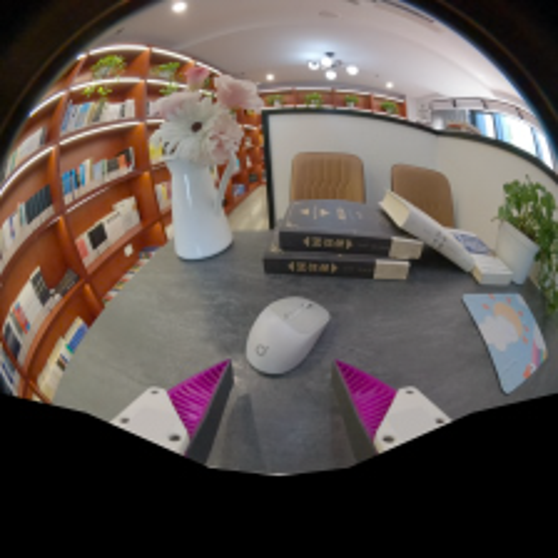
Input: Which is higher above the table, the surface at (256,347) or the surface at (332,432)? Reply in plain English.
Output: The one that's higher is the surface at (256,347).
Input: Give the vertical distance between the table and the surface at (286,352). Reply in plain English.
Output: The surface at (286,352) is 2.5 centimetres above the table.
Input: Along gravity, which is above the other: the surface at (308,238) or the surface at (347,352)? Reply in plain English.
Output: Of the surface at (308,238) and the surface at (347,352), the surface at (308,238) is higher.
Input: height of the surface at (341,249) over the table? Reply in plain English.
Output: Relative to the table, the height of the surface at (341,249) is 3.9 centimetres.
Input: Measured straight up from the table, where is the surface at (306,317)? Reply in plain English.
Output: Measured up from the table, the surface at (306,317) is at 3.3 centimetres.
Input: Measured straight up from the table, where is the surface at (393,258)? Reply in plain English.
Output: Relative to the table, the height of the surface at (393,258) is 3.2 centimetres.
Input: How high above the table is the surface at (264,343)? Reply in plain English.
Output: The surface at (264,343) is 2.9 centimetres above the table.
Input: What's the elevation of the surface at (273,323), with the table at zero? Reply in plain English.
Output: Measured up from the table, the surface at (273,323) is at 3.8 centimetres.
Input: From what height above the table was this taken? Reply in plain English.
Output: The camera is 19.9 centimetres above the table.
